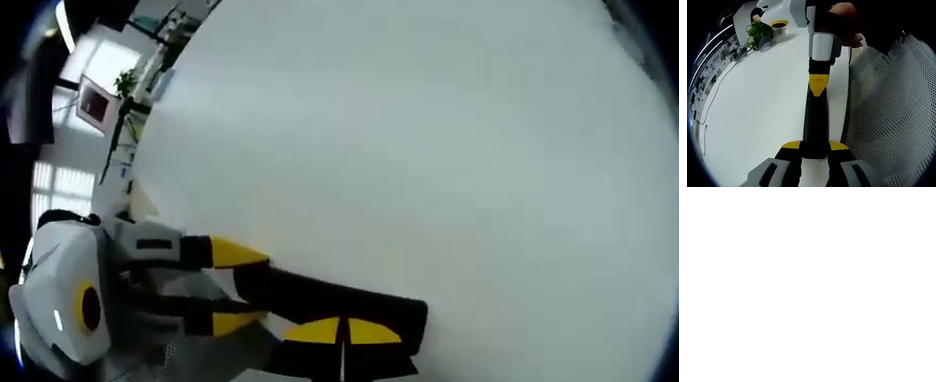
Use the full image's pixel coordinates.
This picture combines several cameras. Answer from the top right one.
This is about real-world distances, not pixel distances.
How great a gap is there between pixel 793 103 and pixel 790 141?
0.076 meters

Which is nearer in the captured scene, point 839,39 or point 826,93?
point 839,39

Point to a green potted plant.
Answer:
(759, 33)

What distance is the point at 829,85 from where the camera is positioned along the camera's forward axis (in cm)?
18.5

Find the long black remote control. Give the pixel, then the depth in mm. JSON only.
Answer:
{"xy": [815, 124], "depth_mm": 119}

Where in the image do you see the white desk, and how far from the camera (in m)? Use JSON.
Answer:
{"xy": [760, 104], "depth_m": 0.163}

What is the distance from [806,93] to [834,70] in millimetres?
108

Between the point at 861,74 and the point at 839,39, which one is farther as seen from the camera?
the point at 861,74

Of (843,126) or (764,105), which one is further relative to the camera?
(764,105)

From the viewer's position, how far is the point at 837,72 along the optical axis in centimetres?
21.1

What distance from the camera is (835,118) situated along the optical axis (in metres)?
0.145

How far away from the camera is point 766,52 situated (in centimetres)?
33.9

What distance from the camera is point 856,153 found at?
0.345 ft

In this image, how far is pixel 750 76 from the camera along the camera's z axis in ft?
0.757

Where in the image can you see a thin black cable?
(712, 100)

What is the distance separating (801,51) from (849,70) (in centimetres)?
20.8

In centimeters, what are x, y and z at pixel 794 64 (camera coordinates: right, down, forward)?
(-6.7, -11.1, 23.6)

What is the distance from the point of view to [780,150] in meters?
0.073

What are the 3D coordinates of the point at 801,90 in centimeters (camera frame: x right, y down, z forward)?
(-3.1, -2.0, 17.9)

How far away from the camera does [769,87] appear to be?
0.624ft

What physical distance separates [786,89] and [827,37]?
146 millimetres
